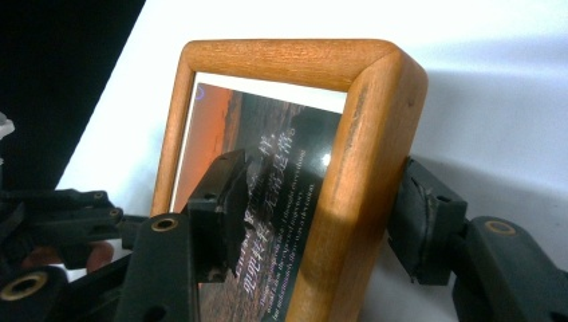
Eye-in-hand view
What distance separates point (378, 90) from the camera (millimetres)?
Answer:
69
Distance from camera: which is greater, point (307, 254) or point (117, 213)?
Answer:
point (117, 213)
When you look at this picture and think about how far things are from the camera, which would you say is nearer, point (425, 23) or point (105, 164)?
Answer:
point (425, 23)
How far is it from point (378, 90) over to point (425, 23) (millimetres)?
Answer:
90
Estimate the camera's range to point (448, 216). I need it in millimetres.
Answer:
69
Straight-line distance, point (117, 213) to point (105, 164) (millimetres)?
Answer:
209
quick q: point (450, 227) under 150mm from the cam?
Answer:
Yes.
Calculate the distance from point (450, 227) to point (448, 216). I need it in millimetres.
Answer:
3
